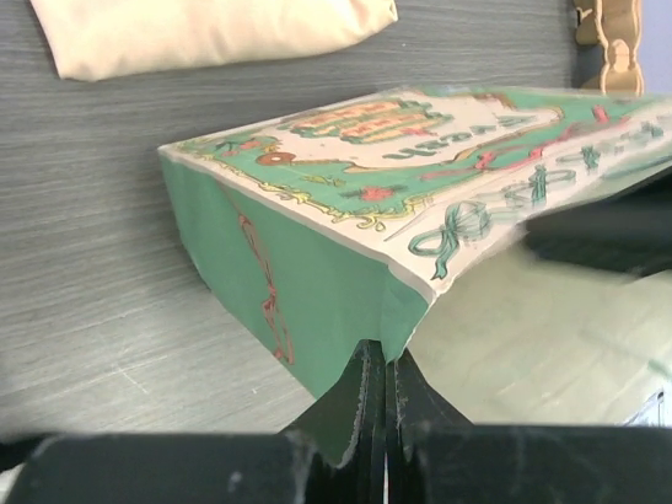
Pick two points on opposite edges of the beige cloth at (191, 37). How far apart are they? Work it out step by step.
Actual size: about 22.3 cm
Edge pixels: (47, 37), (366, 37)
Apparent size = 366 - 47 = 319 px
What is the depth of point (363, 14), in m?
0.38
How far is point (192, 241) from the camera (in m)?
0.31
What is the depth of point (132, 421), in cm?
33.0
